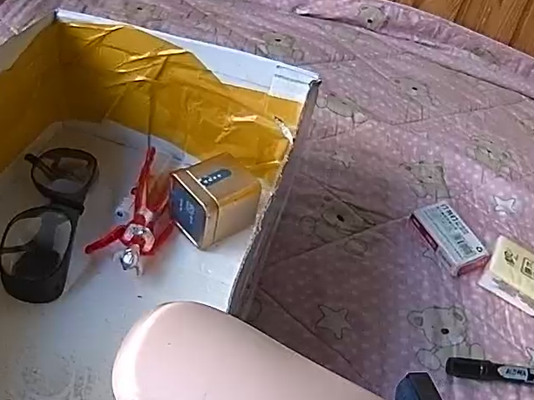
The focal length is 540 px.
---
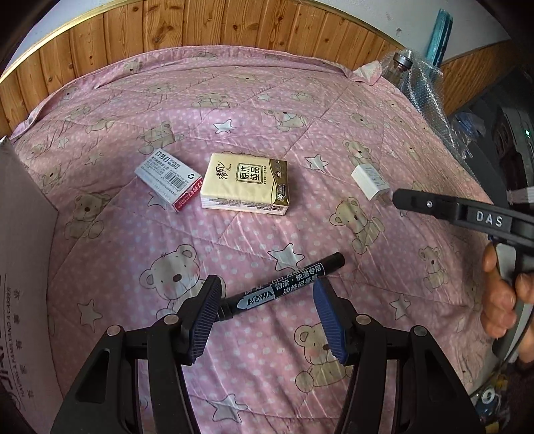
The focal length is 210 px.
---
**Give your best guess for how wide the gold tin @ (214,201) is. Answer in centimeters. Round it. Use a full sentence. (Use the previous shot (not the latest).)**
The breadth of the gold tin @ (214,201) is about 7 centimetres.

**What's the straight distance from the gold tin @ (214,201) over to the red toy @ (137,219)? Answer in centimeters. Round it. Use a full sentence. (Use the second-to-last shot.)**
A string stretched from the gold tin @ (214,201) to the red toy @ (137,219) would measure 6 centimetres.

